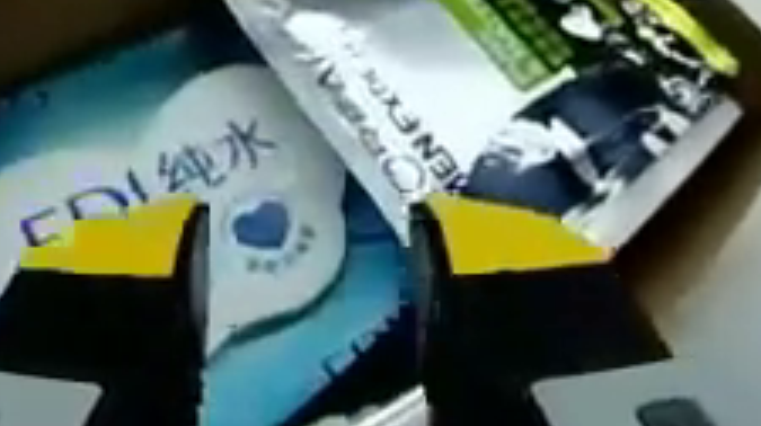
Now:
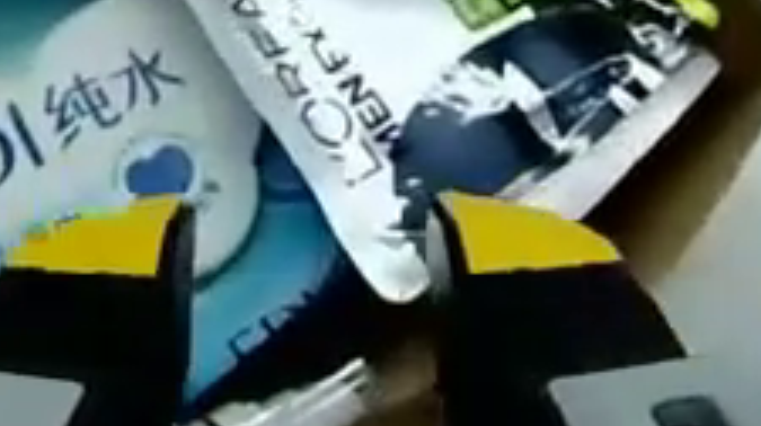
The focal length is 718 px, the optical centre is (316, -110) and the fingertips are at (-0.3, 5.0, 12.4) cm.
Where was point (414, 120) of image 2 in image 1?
[477, 169]
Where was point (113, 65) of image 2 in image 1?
[215, 134]
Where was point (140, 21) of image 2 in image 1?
[237, 96]
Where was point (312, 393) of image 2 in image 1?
[395, 407]
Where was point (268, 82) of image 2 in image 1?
[354, 144]
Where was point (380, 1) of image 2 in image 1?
[443, 70]
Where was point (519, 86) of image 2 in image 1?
[564, 137]
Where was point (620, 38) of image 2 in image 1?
[651, 91]
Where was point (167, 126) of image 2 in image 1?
[266, 185]
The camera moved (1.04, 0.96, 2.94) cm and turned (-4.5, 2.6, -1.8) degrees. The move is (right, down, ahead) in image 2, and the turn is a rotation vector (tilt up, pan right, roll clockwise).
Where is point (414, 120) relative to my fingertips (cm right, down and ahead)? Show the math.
Same point in image 1: (477, 169)
Lens distortion: too large to triangulate
Estimated depth ≈ 15.7 cm
Right of the camera ≈ 2.2 cm
Down from the camera ≈ 5.2 cm
From the fingertips = (right, down, depth) − fingertips = (2.2, 5.2, 15.7) − (-0.3, 5.0, 12.4) = (2.5, 0.2, 3.3) cm
Between the fingers? no
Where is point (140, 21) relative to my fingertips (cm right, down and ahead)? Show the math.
Same point in image 1: (237, 96)
Lens distortion: small
Corrected for the turn = (237, 96) rotated by (4.5, -2.6, 1.8) degrees = (200, 34)
Disparity in x = 200 − 140 = 60 px
Pixels from centre = 200 − 316 = -116 px
Depth = (focal length × move right − pixels from centre × move ahead) / disparity = (718 × 1.04 − (-116) × 2.94) / 60 = (746.72 − (-341.04)) / 60 = 1087.76 / 60 = 18.1 cm
Right of the camera ≈ -4.6 cm
Down from the camera ≈ 3.5 cm
From the fingertips = (right, down, depth) − fingertips = (-4.6, 3.5, 18.1) − (-0.3, 5.0, 12.4) = (-4.3, -1.5, 5.7) cm
Between the fingers? no
